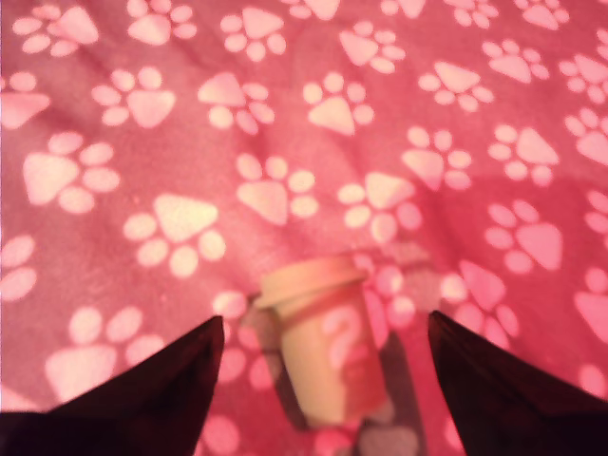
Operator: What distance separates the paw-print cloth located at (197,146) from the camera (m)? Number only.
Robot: 0.168
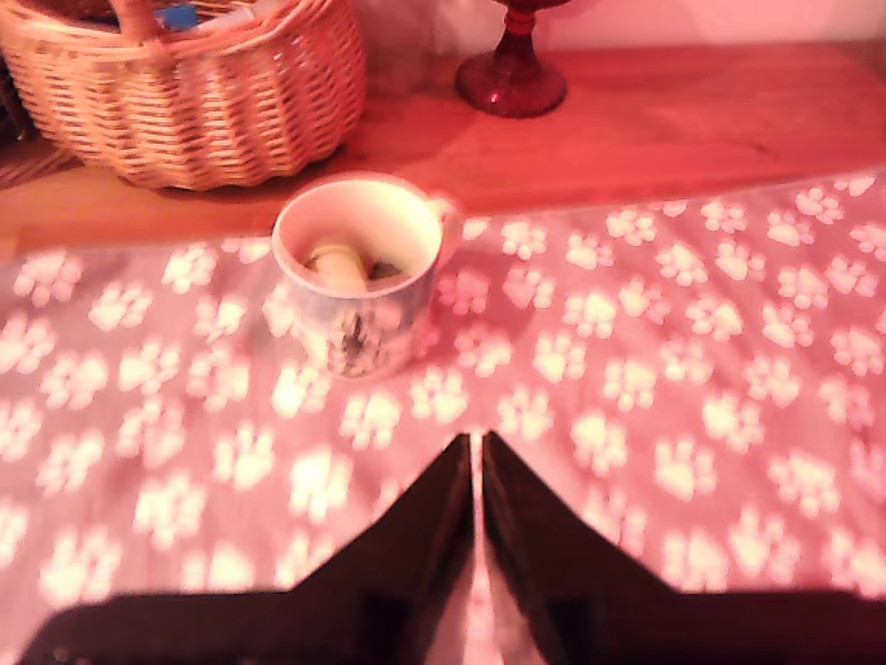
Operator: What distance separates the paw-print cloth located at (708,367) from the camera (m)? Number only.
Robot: 0.403
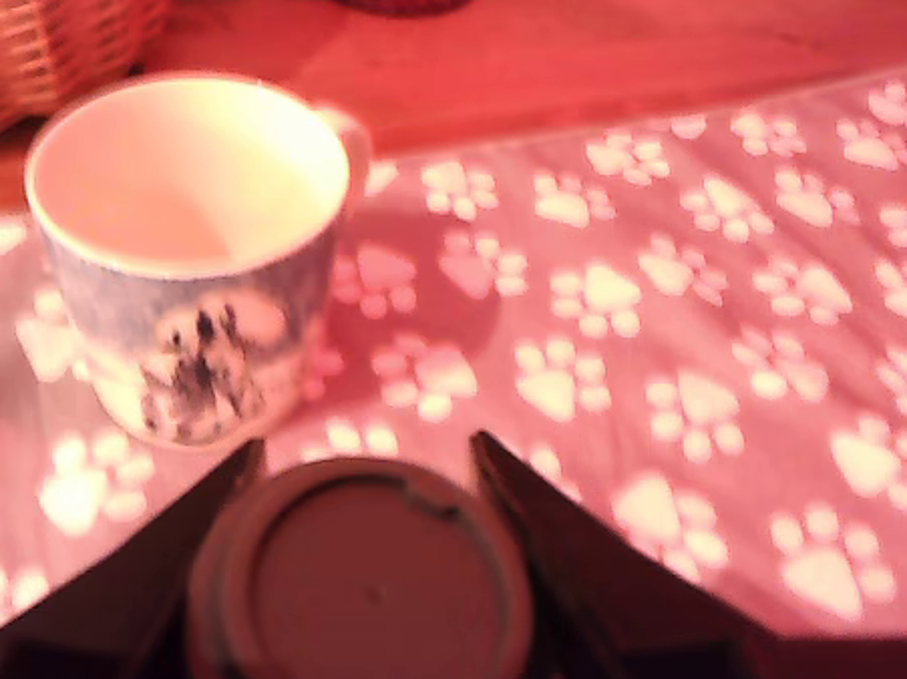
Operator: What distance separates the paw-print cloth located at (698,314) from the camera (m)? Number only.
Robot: 0.314
